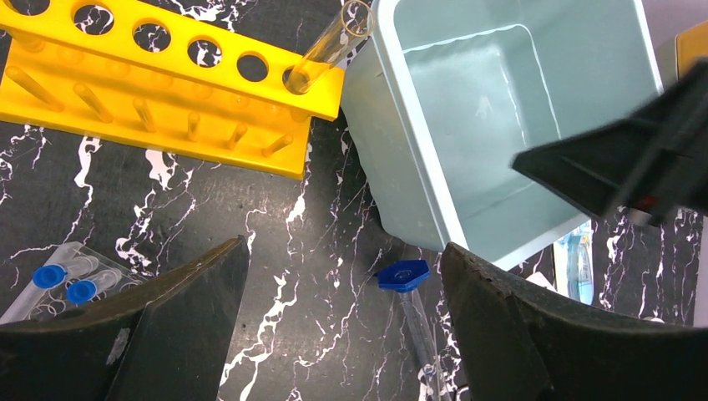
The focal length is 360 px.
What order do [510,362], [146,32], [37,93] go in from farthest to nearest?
1. [146,32]
2. [37,93]
3. [510,362]

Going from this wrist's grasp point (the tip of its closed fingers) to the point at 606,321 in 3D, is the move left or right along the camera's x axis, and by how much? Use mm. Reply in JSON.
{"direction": "right", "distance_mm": 53}

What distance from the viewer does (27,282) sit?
0.268m

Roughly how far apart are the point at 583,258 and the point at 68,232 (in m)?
0.577

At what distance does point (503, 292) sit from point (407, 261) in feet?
0.961

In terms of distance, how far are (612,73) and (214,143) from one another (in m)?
0.397

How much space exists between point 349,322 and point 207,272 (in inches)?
11.07

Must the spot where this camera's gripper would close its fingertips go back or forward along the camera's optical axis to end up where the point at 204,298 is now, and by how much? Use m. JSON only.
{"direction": "back", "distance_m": 0.044}

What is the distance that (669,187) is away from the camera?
205mm

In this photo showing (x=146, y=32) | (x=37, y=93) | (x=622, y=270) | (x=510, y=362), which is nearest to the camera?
(x=510, y=362)

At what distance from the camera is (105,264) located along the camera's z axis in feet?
0.941

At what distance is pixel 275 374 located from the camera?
33.6 cm

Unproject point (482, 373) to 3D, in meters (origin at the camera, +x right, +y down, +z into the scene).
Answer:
(0.039, 0.049, 0.104)

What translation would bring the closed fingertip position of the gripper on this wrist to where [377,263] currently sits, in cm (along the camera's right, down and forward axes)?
(3.4, 4.5, 23.2)

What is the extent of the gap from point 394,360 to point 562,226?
0.217 m

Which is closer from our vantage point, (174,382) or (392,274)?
(174,382)

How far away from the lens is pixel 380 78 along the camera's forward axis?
0.266m

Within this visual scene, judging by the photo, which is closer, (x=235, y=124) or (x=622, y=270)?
(x=235, y=124)

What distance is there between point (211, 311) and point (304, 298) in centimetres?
24.5

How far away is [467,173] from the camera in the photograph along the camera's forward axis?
1.398ft

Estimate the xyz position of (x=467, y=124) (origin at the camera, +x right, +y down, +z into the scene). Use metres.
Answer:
(0.144, -0.095, 0.430)

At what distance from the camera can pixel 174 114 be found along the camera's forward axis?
0.982 feet

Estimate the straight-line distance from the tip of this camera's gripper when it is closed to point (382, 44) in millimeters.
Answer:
145

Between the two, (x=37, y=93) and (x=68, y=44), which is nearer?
(x=68, y=44)

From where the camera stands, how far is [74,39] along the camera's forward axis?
0.209 metres

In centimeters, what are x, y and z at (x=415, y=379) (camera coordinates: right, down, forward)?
(7.4, 19.3, 39.4)

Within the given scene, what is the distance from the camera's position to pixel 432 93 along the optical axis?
41.1cm
